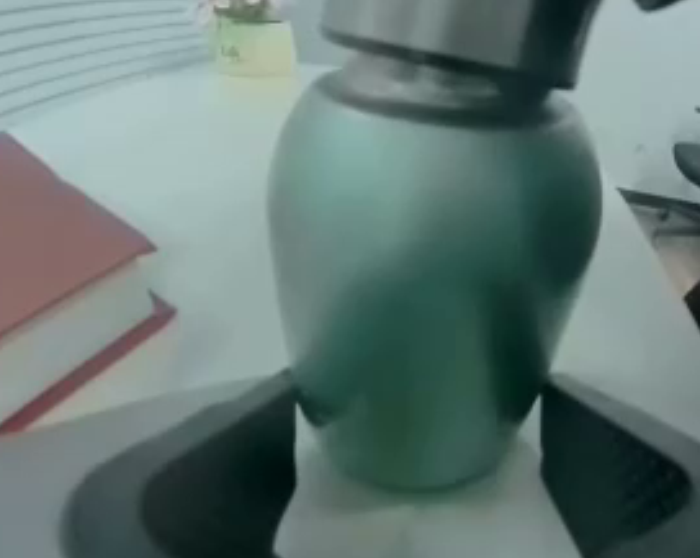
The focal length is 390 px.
In the real scene, the spot at (474, 356) and the spot at (562, 430) are separated by 0.035 meters, point to point.
Comparing how far the spot at (186, 106) and the spot at (292, 505) are from the camera, the nearer is the spot at (292, 505).
Comparing the spot at (608, 299) with the spot at (474, 356), the nearer to the camera is the spot at (474, 356).
By my estimate, the spot at (562, 430) is 0.082 meters from the camera.
From the spot at (611, 16) to the spot at (649, 150) it is 0.765 meters.
The spot at (611, 16) is at a depth of 1.263 meters.
